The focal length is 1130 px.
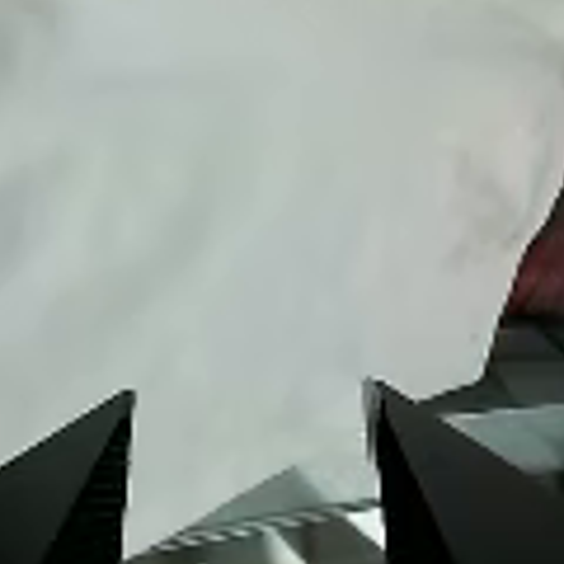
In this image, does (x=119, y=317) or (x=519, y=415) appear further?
(x=519, y=415)

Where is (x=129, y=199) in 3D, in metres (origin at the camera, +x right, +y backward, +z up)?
(-0.035, -0.258, 0.019)

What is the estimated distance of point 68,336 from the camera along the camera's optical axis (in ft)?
0.900

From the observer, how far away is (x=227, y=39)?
24.8 cm

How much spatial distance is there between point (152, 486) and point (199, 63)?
0.134 metres

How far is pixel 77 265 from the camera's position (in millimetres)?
262

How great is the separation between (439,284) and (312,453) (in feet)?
0.227

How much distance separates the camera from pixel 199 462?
327 mm

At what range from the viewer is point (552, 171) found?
0.357 m

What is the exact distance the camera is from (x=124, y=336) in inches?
11.19

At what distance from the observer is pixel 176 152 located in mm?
258

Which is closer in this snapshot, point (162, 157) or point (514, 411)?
point (162, 157)

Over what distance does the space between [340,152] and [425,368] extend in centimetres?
11.5

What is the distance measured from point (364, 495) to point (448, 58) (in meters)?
0.175

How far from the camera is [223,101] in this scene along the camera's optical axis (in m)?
0.257

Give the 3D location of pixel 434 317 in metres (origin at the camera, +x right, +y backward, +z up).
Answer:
(0.049, -0.366, -0.011)

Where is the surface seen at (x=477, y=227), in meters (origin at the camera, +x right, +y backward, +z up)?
(0.060, -0.351, 0.017)

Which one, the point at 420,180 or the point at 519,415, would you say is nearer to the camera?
the point at 420,180

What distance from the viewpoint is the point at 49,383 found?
0.921ft

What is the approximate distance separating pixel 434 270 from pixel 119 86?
0.143 metres
